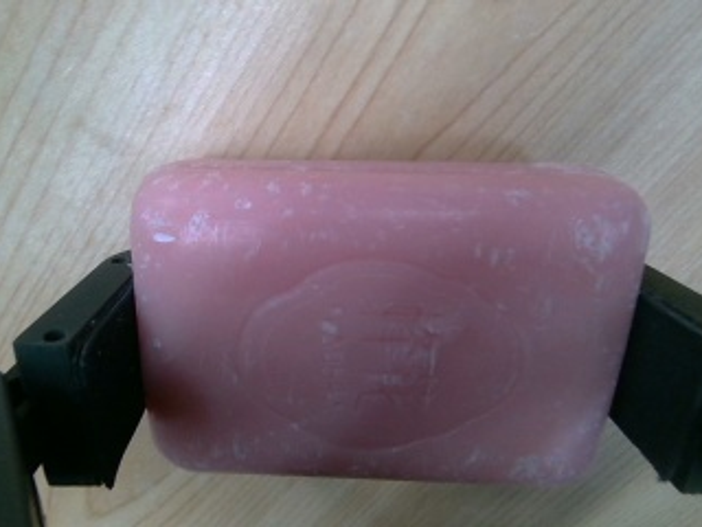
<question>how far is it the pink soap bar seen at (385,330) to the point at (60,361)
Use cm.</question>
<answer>4.5 centimetres</answer>
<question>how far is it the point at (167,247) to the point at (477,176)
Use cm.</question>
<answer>4.5 centimetres</answer>
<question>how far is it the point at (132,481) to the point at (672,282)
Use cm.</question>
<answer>12.3 centimetres</answer>
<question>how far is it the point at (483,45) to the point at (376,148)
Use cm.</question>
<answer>2.6 centimetres</answer>
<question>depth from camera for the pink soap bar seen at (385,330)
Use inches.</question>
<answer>2.8 inches</answer>
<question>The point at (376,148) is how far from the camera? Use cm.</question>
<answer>9.3 centimetres</answer>
